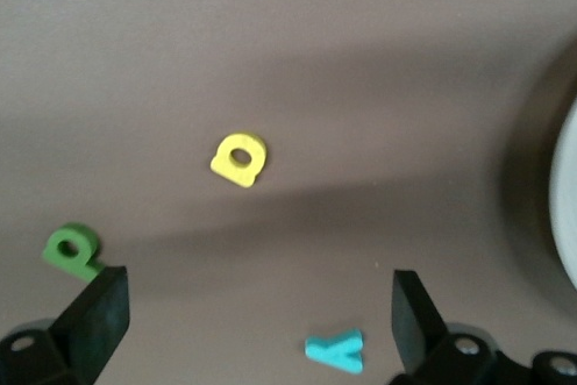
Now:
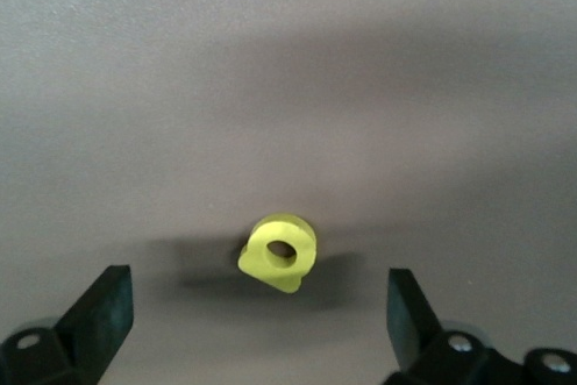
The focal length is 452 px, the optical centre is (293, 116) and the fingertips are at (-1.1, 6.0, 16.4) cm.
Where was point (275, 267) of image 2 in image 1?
[236, 167]
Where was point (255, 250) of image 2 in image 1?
[222, 155]
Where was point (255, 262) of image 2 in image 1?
[222, 164]
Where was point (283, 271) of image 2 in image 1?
[242, 171]
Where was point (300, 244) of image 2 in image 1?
[254, 151]
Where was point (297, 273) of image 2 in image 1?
[251, 173]
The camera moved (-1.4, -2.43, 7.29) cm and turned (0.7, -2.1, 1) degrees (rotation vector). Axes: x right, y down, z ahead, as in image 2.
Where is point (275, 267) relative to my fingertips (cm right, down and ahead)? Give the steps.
Same point in image 1: (236, 167)
Lens distortion: small
Corrected for the turn = (236, 167) rotated by (-0.7, 2.1, -1) degrees = (254, 173)
Disparity in y = 173 - 267 = -94 px
Pixels from centre = 173 - 116 = 57 px
Depth = (focal length * move down - pixels from centre * move ahead) / disparity = (452 * (-2.43) - 57 * 7.29) / (-94) = (-1098.36 - 415.53) / (-94) = -1513.89 / (-94) = 16.1 cm
Right of the camera = (x - centre x) * depth / focal length = (275 - 293) * 16.1 / 452 = -0.6 cm
Down from the camera = (y - centre y) * depth / focal length = (267 - 116) * 16.1 / 452 = 5.4 cm
From the fingertips = (right, down, depth) - fingertips = (-0.6, 5.4, 16.1) - (-1.1, 6.0, 16.4) = (0.5, -0.6, -0.3) cm
Between the fingers? yes
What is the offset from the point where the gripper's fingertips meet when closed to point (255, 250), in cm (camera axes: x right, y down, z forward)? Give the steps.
Same point in image 1: (222, 155)
Lens distortion: small
Corrected for the turn = (222, 155) rotated by (-0.7, 2.1, -1) degrees = (240, 161)
Disparity in y = 161 - 250 = -89 px
Pixels from centre = 161 - 116 = 45 px
Depth = (focal length * move down - pixels from centre * move ahead) / disparity = (452 * (-2.43) - 45 * 7.29) / (-89) = (-1098.36 - 328.05) / (-89) = -1426.41 / (-89) = 16.0 cm
Right of the camera = (x - centre x) * depth / focal length = (255 - 293) * 16.0 / 452 = -1.3 cm
Down from the camera = (y - centre y) * depth / focal length = (250 - 116) * 16.0 / 452 = 4.7 cm
From the fingertips = (right, down, depth) - fingertips = (-1.3, 4.7, 16.0) - (-1.1, 6.0, 16.4) = (-0.2, -1.3, -0.4) cm
Between the fingers? maybe
